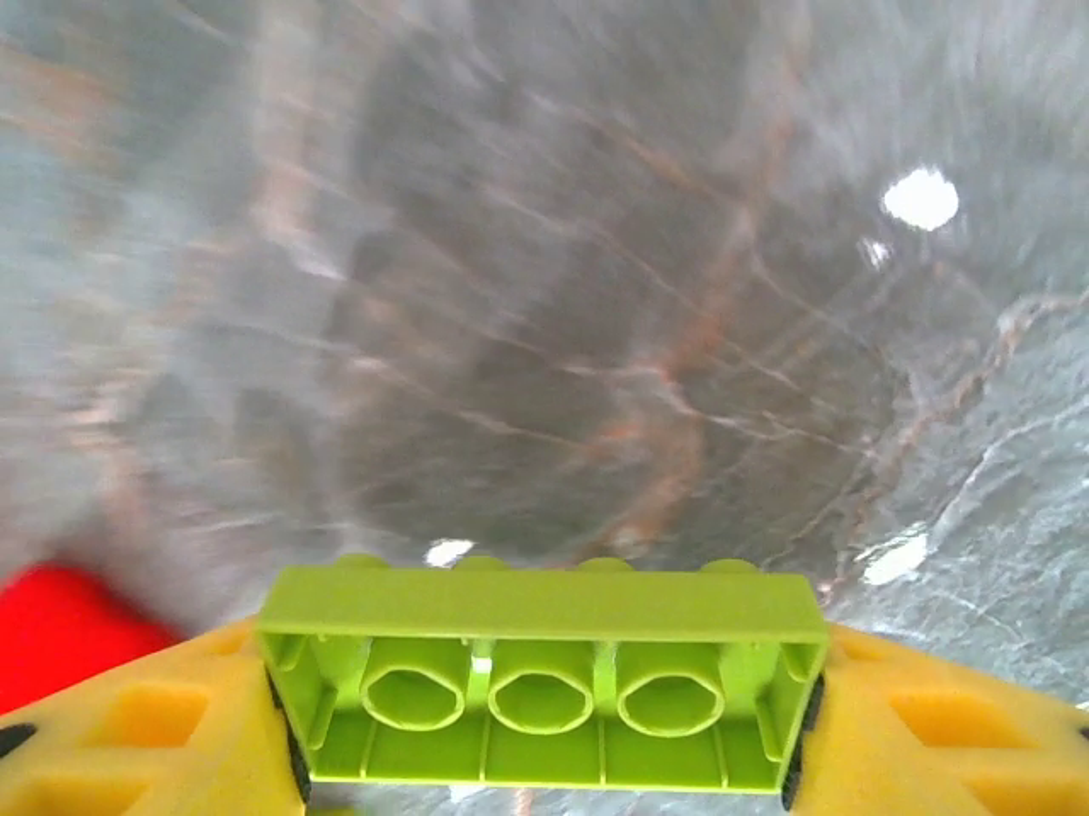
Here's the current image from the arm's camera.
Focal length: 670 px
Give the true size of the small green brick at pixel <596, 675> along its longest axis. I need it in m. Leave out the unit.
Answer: 0.064
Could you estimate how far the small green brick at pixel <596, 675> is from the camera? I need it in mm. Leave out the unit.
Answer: 84
